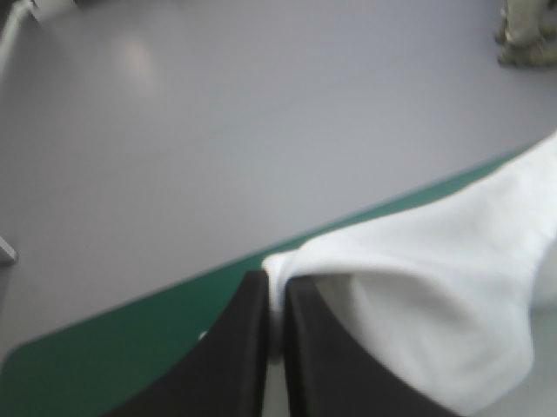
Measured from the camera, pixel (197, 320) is 67 centimetres away.
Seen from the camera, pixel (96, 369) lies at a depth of 65 centimetres.
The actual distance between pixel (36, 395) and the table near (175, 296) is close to 24 centimetres.
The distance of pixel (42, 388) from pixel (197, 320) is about 25 centimetres.
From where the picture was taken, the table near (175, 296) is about 71 centimetres away.
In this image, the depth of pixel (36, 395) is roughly 65 centimetres.
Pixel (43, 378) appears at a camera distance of 66 centimetres.
